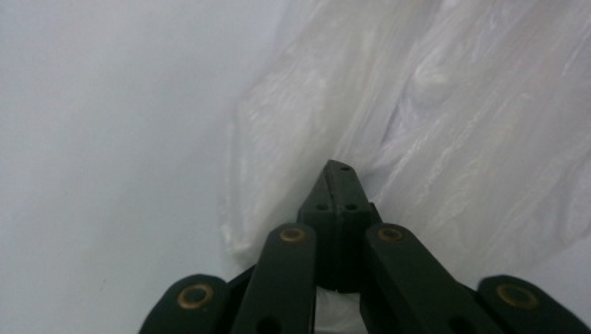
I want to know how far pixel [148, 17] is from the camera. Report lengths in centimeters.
13.9 cm
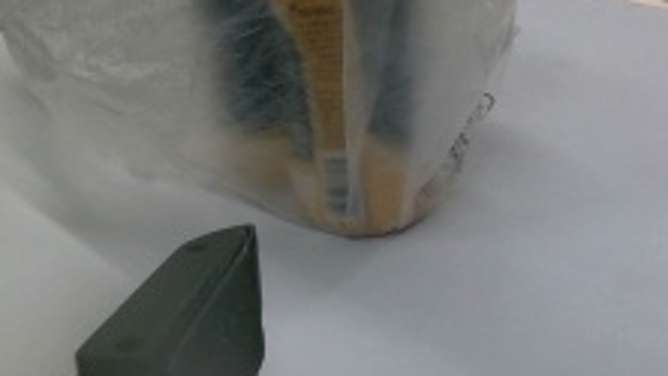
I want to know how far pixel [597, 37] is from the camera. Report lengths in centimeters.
42.9 cm
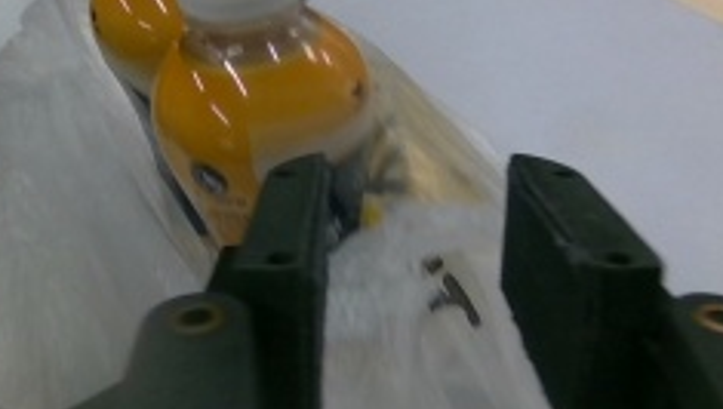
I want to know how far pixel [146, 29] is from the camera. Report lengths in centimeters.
19.0 cm
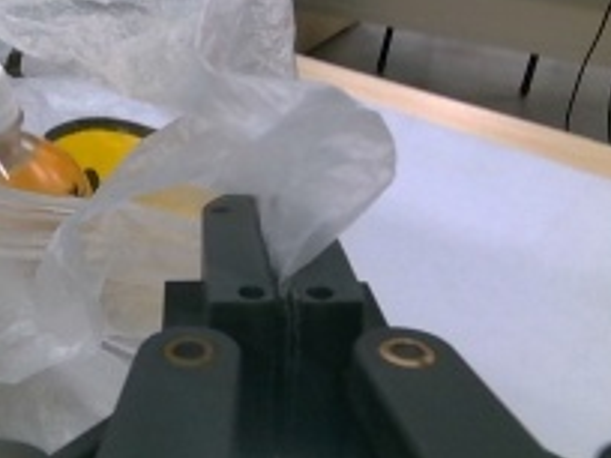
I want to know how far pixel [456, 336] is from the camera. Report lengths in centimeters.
31.7 cm
